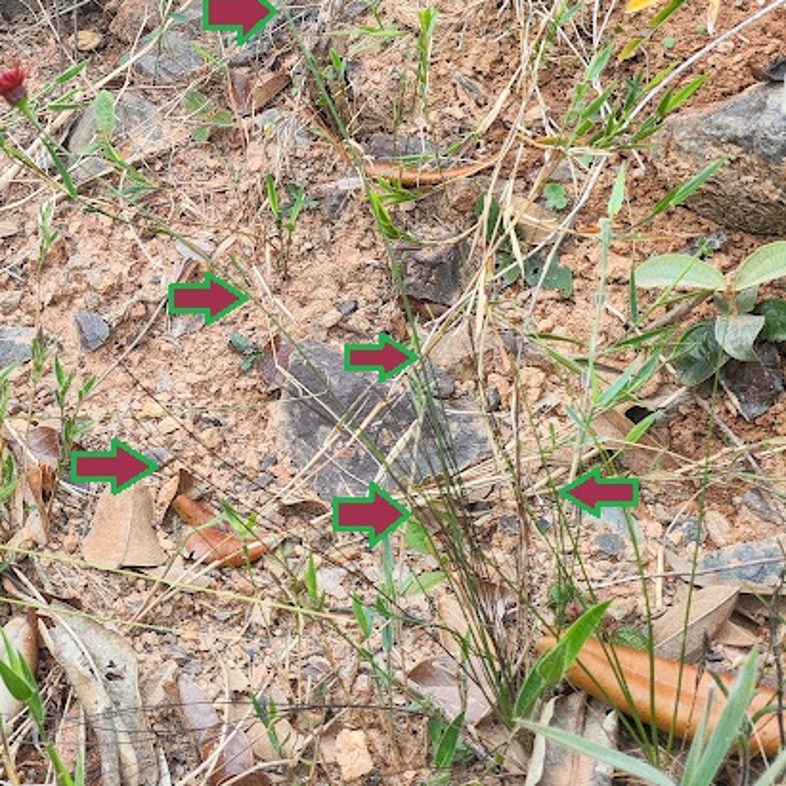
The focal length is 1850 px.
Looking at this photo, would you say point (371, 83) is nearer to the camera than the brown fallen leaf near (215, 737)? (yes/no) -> No.
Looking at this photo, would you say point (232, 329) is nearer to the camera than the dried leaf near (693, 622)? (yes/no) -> No.
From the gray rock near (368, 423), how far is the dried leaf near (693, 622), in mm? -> 195
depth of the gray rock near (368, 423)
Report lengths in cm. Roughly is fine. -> 99
